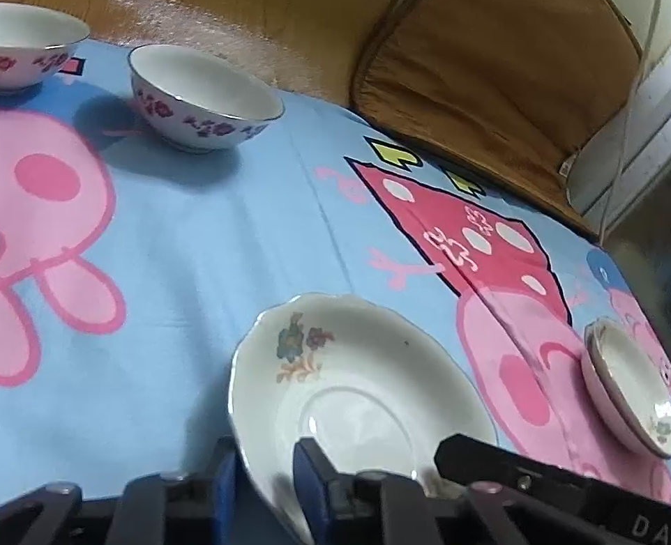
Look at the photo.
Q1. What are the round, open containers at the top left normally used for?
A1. holding food such as rice or soup

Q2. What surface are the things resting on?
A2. a blue cloth with pink cartoon characters

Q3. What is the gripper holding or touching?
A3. a white dish with a flower design

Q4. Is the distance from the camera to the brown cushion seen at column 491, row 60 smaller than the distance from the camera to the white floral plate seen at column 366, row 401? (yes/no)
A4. no

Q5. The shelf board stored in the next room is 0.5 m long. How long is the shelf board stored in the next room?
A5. 0.5 m

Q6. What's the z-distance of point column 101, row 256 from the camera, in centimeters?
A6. roughly 18.9 cm

